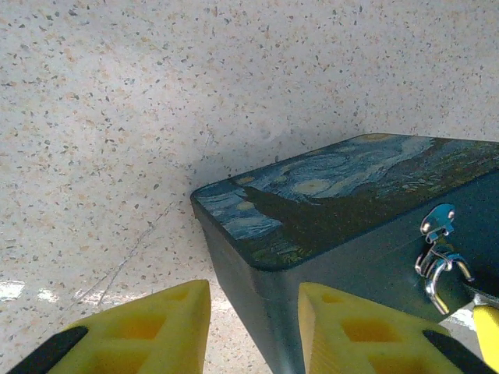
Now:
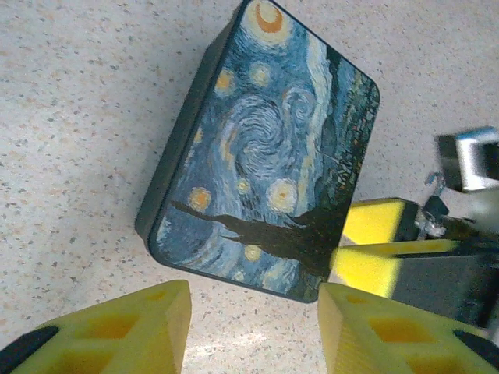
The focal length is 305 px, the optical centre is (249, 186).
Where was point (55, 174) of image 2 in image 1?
[153, 119]
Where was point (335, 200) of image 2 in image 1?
moved
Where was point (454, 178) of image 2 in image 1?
moved
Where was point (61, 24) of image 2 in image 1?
out of view
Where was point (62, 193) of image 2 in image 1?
[156, 139]
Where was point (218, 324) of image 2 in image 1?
hidden
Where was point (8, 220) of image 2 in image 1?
[105, 155]
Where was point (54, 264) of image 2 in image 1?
[136, 206]
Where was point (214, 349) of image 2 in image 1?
hidden
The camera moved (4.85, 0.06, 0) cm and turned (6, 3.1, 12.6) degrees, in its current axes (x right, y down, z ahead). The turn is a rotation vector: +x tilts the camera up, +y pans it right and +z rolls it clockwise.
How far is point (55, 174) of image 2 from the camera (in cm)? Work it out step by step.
Same point in image 1: (153, 119)
Lens distortion: small
With the camera's turn undone = (153, 119) rotated by (-6, -3.1, -12.6) degrees = (127, 175)
Parallax in x = 127 - 55 = 72 px
Pixels from centre = 127 - 249 = -122 px
Depth = (focal length * move right - pixels from centre * move ahead) / parallax = (305 * 4.85 - (-122) * 0) / 72 = (1479.25 - 0) / 72 = 1479.25 / 72 = 20.5 cm
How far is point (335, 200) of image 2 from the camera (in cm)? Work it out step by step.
Same point in image 1: it moved, so can't triangulate
Depth: about 21.6 cm
